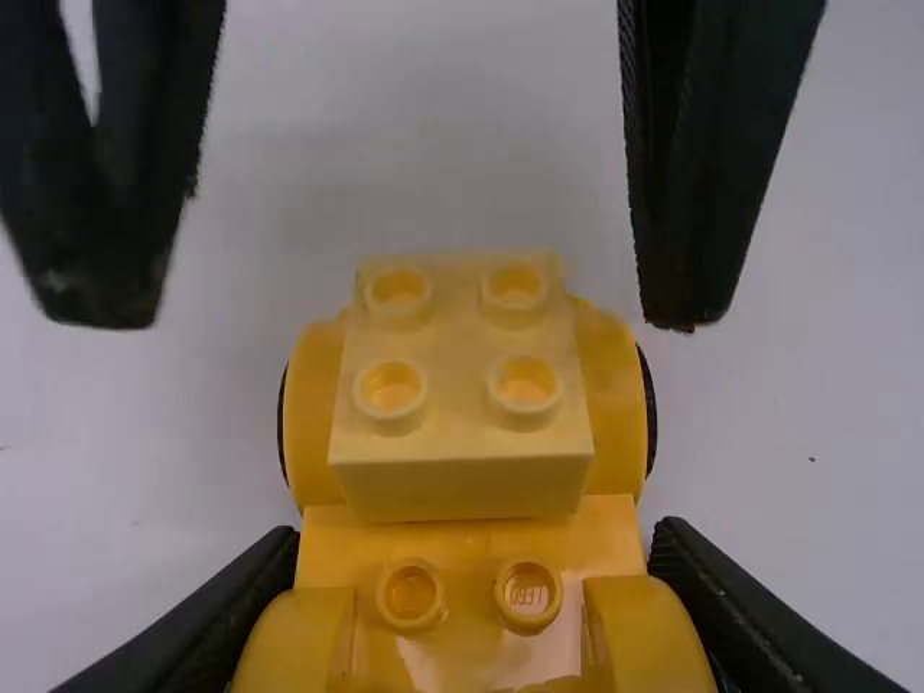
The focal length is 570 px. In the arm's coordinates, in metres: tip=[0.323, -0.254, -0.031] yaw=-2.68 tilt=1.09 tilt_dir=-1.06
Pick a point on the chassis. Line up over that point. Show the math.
Chassis: pixel (462, 543)
Where the gripper would land: (477, 556)
Error right in the picture ≈ -0.001 m
Error up in the picture ≈ -0.004 m
Picture right, in the arm's axes = (cos(yaw), sin(yaw)) = (cos(-2.68), sin(-2.68)) = (-0.895, -0.445)
Picture up, in the arm's axes = (-sin(yaw), cos(yaw)) = (0.445, -0.895)
Move = error right × picture right + error up × picture up = -0.001 × (-0.895, -0.445) + (-0.004) × (0.445, -0.895) = (-0.001, 0.004) m
New position = tip + move = (0.323, -0.254) + (-0.001, 0.004) = (0.322, -0.250) m
Length of the move = √((-0.001)² + 0.004²) = 0.004 m
Lined up before moving (within 0.02 m)? 0.004 < 0.02, so yes
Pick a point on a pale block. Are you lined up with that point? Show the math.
Pale block: pixel (462, 484)
Where the gripper would land: (477, 556)
Error right in the picture ≈ 0.000 m
Error up in the picture ≈ 0.000 m
Picture right, in the arm's axes = (cos(yaw), sin(yaw)) = (cos(-2.68), sin(-2.68)) = (-0.895, -0.445)
Picture up, in the arm's axes = (-sin(yaw), cos(yaw)) = (0.445, -0.895)
Move = error right × picture right + error up × picture up = 0.000 × (-0.895, -0.445) + 0.000 × (0.445, -0.895) = (0.000, 0.000) m
New position = tip + move = (0.323, -0.254) + (0.000, 0.000) = (0.323, -0.254) m
Length of the move = √(0.000² + 0.000²) = 0.000 m
Lined up (within 0.02 m)? 0.000 < 0.02, so yes
